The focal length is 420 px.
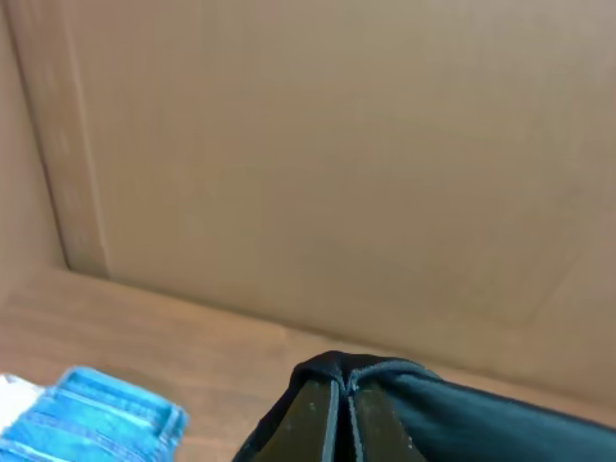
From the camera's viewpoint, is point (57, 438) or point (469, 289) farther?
point (469, 289)

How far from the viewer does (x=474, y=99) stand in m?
0.529

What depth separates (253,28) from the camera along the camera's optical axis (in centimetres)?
53.6

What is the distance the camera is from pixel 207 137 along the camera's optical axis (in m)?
0.645

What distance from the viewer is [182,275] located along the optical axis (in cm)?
83.7

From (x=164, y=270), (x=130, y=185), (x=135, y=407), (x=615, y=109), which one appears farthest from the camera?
(x=164, y=270)

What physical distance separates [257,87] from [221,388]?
1.619 ft

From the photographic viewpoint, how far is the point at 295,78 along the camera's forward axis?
0.563 meters

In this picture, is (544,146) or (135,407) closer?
(544,146)

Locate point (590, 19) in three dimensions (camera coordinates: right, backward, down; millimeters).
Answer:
(324, -448, -243)

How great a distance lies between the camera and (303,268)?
2.516ft

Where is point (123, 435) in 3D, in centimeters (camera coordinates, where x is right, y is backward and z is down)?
(-23.9, -56.1, 26.7)

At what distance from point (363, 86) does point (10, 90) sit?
524mm

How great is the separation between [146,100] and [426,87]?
0.401 metres

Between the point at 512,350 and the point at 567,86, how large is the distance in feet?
1.725

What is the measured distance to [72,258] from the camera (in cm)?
86.9

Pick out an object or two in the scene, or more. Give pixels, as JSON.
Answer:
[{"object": "jersey", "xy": [511, 417]}]

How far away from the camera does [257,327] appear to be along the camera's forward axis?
842mm
